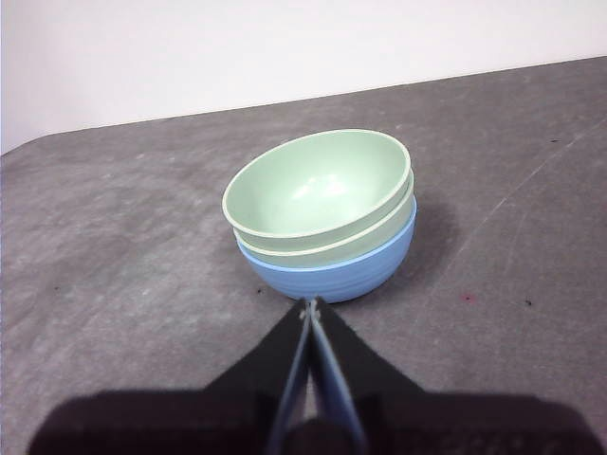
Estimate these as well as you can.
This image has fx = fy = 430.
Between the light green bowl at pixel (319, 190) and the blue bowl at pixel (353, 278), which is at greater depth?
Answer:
The light green bowl.
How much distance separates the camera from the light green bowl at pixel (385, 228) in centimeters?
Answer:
Roughly 26.7 centimeters.
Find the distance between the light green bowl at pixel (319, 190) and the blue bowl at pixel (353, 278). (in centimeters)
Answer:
Roughly 11.4 centimeters.
